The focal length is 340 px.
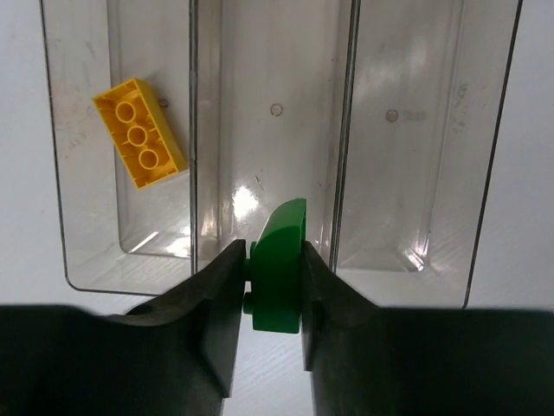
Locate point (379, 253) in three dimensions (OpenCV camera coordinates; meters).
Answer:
(0.070, 0.035, 0.251)

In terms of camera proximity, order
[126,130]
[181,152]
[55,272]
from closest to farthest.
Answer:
[126,130] → [181,152] → [55,272]

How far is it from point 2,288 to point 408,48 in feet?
1.156

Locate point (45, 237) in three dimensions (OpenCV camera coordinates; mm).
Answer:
(-183, 24, 258)

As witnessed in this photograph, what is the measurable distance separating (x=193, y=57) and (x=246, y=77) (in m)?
0.038

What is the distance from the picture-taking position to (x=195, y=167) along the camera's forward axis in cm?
24.3

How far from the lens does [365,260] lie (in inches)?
9.96

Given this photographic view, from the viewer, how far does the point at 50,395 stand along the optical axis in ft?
0.103

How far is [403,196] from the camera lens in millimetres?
242

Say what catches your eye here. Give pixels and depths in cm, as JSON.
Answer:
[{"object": "yellow brick", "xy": [138, 133], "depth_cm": 22.0}, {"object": "green rounded brick", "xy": [279, 269], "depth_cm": 13.0}]

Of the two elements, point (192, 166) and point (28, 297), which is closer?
point (192, 166)

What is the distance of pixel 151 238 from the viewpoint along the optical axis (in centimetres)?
25.5

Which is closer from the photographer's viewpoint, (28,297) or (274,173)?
(274,173)

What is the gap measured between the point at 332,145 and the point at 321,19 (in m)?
0.082

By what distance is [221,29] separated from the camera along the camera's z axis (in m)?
0.223

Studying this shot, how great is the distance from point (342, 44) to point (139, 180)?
0.161 metres

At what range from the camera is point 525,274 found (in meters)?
0.251

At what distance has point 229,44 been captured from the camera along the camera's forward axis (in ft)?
0.738
